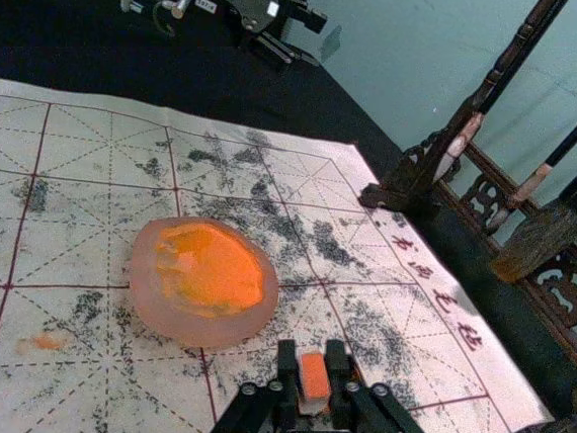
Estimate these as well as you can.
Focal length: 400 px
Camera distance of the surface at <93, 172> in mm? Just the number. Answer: 306
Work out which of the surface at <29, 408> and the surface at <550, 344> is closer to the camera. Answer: surface at <29, 408>
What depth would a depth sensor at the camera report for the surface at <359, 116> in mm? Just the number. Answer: 649
